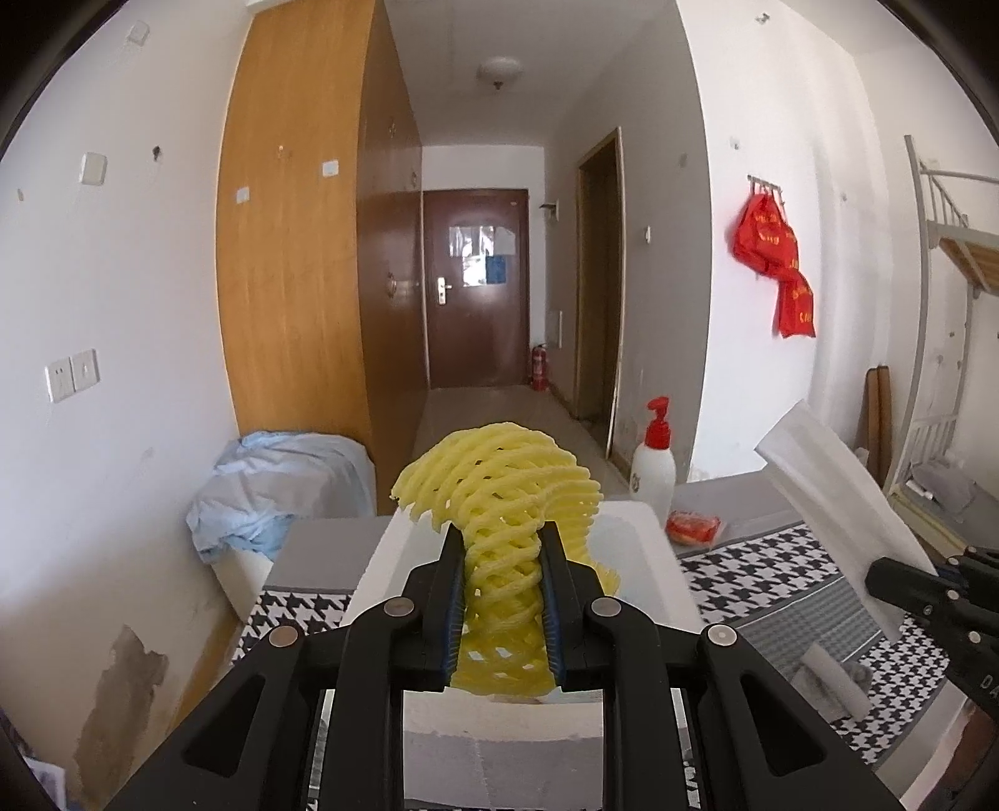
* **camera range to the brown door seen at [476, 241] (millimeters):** 3374
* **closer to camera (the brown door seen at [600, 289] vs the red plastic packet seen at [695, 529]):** red plastic packet
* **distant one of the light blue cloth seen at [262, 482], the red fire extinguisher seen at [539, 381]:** red fire extinguisher
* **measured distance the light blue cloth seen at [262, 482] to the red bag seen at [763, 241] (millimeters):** 1909
